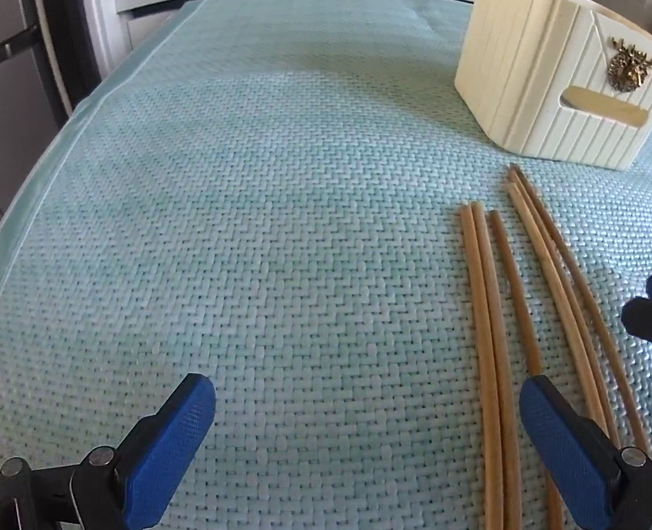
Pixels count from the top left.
Estimate depth: pixel 604,514. I need it in cm. 4.6 centimeters
Tell me if pixel 573,59 is farther away than pixel 645,196. (yes/no) No
Depth-wise, pixel 284,163 or pixel 244,27: which comes first? Pixel 284,163
Would you say pixel 323,521 sits under 6.4 centimeters away from the camera? (yes/no) No
